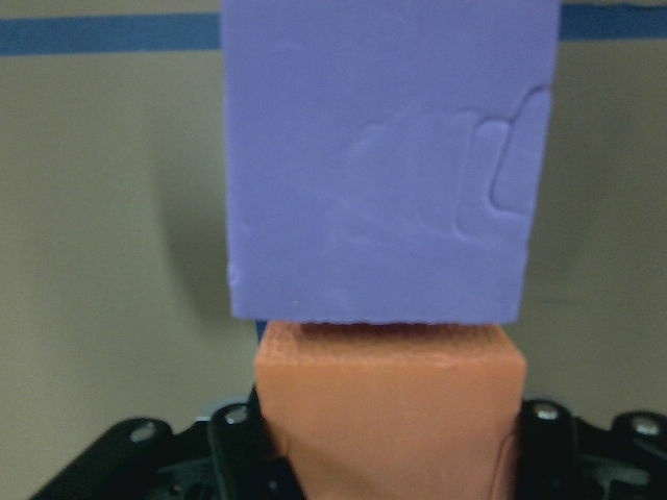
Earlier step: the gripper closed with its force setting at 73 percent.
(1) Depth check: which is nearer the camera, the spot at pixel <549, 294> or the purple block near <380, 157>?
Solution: The purple block near <380, 157>.
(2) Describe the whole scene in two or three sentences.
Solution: An orange block sits between dark gripper fingers at the bottom of the view, with a purple block just beyond it. Behind them is a plain beige-grey surface with a blue stripe running across the top.
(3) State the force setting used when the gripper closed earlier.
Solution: 73 percent
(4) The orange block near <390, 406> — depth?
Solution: 10.5 centimeters.
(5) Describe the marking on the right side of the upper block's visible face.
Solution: Curved, rounded indented lines
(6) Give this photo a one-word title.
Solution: Blocks
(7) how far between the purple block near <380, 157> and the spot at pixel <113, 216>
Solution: 10.4 centimeters.
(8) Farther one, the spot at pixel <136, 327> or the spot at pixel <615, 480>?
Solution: The spot at pixel <136, 327>.
